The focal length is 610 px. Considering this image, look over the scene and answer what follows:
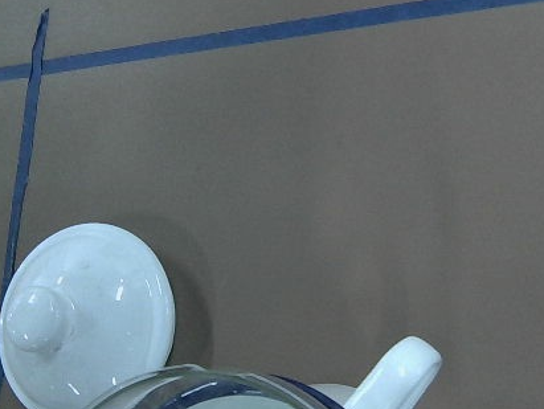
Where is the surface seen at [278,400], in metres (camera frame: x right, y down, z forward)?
(0.002, 0.060, 0.186)

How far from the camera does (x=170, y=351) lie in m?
0.324

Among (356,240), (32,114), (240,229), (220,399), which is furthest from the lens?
(32,114)

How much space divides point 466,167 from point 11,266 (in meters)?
0.269

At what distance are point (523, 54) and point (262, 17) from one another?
0.141 meters

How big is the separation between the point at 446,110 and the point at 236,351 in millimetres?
158

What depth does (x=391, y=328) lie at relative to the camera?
0.281m

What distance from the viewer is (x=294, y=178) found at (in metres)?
0.318

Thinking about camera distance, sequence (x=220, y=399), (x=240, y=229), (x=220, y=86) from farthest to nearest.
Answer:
(x=220, y=86) > (x=240, y=229) > (x=220, y=399)

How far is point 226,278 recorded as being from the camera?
32.1 cm

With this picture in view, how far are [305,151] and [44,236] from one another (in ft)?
0.554

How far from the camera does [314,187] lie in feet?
1.027

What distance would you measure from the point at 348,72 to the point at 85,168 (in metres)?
0.166

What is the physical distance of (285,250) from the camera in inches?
12.25

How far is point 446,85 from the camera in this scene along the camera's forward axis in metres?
0.298

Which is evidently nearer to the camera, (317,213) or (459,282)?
(459,282)

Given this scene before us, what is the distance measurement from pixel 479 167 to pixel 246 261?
0.124 m

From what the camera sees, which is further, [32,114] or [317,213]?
[32,114]

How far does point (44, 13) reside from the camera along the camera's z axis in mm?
415

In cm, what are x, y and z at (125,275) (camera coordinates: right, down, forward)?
(-7.6, 3.7, 32.3)

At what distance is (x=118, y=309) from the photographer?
0.316 meters

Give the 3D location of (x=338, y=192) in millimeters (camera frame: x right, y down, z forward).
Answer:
(33, -6, 307)
